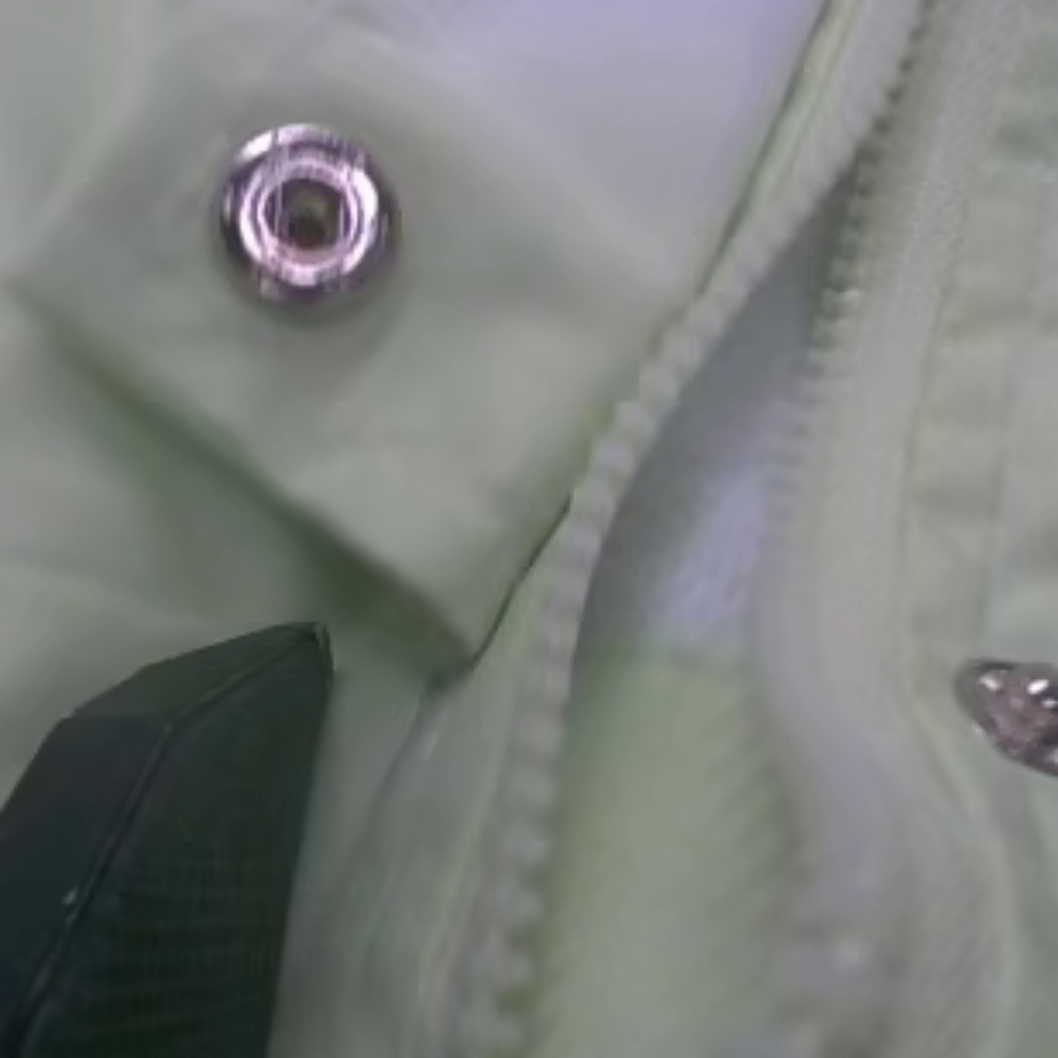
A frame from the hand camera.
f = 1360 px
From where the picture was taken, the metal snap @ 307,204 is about 9.0 cm away.
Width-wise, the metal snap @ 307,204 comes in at 1.1 cm.
